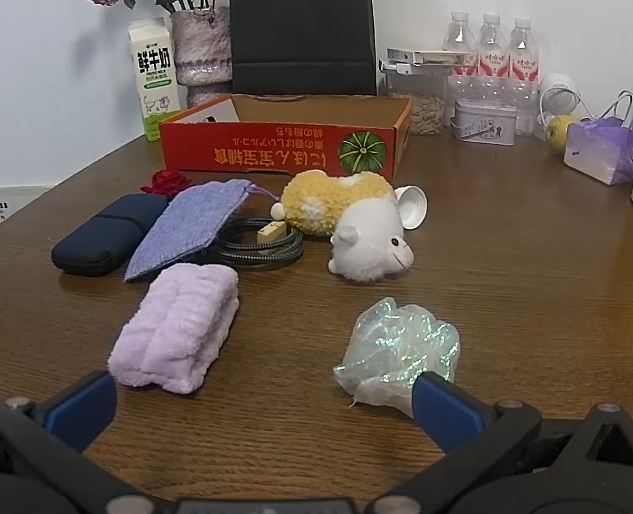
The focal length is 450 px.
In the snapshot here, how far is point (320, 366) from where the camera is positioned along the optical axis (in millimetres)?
276

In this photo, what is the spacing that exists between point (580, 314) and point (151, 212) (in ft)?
1.317

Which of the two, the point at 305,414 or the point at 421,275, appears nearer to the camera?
the point at 305,414

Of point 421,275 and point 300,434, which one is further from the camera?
point 421,275

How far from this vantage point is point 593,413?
81 mm

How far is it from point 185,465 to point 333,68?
686 mm

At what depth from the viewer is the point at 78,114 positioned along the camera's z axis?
98.4cm

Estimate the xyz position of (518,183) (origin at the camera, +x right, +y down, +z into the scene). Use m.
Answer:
(0.268, -0.096, 0.554)

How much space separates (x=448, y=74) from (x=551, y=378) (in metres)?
0.588

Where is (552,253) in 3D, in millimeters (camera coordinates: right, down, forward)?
(226, -4, 393)

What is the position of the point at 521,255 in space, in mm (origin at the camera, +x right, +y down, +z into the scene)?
(191, -2, 392)

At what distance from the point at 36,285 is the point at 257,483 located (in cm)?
29.3

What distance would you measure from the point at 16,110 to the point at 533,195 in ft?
4.044

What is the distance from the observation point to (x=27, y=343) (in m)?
0.289

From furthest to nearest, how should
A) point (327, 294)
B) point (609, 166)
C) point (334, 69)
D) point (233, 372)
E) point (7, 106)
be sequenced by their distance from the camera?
1. point (7, 106)
2. point (334, 69)
3. point (609, 166)
4. point (327, 294)
5. point (233, 372)

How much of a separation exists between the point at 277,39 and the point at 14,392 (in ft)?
2.269

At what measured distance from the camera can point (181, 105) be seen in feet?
2.826

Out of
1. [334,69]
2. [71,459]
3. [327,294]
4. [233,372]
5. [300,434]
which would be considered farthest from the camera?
[334,69]

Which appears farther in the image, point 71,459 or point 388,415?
point 388,415

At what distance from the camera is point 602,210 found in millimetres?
484

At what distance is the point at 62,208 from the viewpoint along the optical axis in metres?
0.529

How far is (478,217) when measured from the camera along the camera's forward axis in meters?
0.463

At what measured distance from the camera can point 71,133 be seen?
101.2 cm
